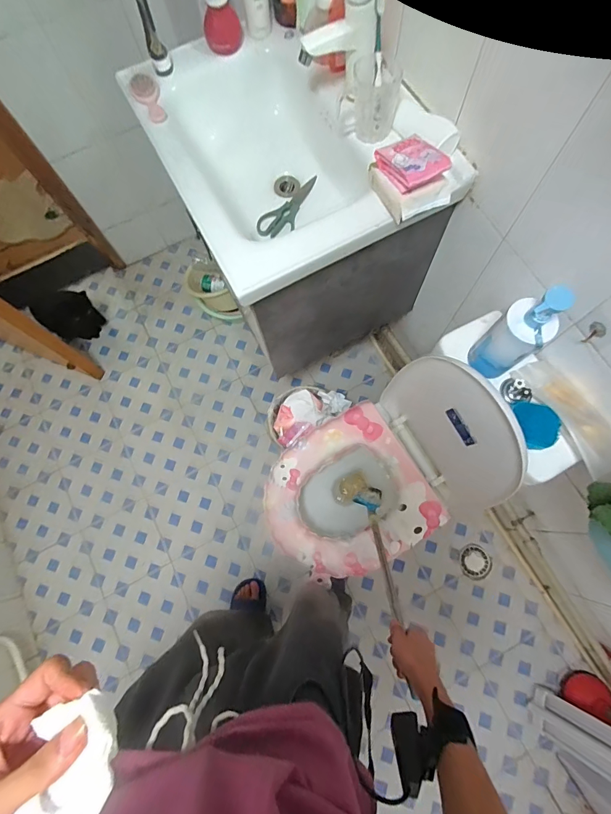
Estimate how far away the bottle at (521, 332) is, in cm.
64.4
